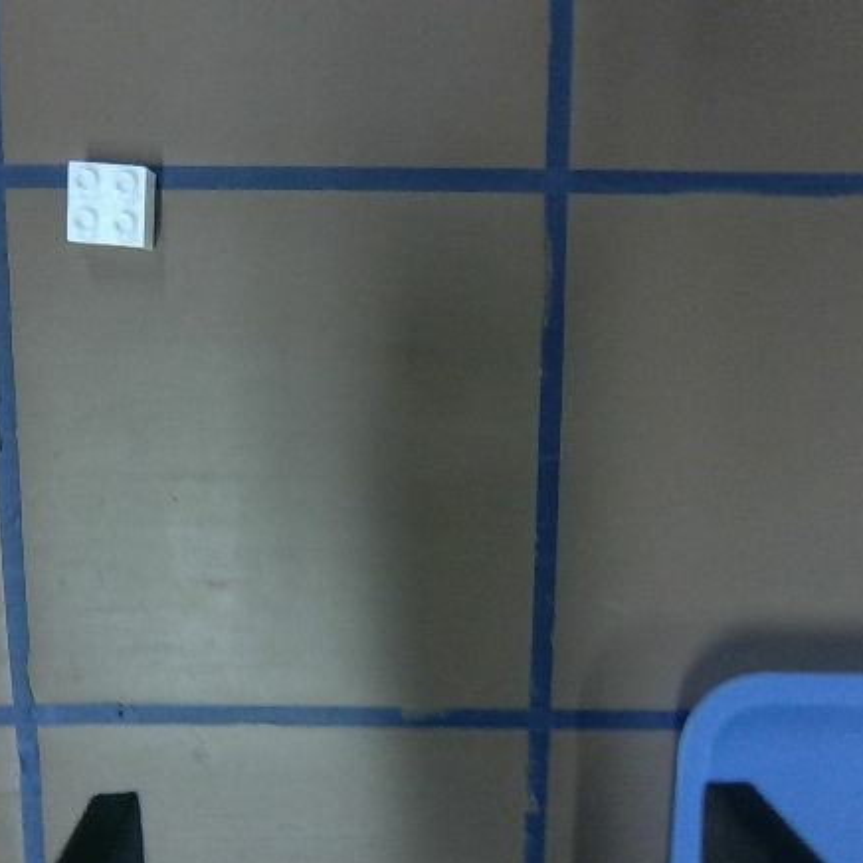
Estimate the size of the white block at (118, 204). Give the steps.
Actual size ≈ 3.5 cm
Endpoints: (68, 202), (155, 207)
Apparent size = sqrt((155 - 68)^2 + (207 - 202)^2) = 87 px
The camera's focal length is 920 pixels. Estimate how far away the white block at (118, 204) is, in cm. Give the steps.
Depth = focal length * actual size / apparent size = 920 * 3.5 / 87 = 37.0 cm
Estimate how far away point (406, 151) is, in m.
0.39
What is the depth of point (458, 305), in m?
0.40
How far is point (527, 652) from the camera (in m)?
0.42
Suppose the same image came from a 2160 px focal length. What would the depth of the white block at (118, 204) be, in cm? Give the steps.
Depth = focal length * actual size / apparent size = 2160 * 3.5 / 87 = 86.9 cm
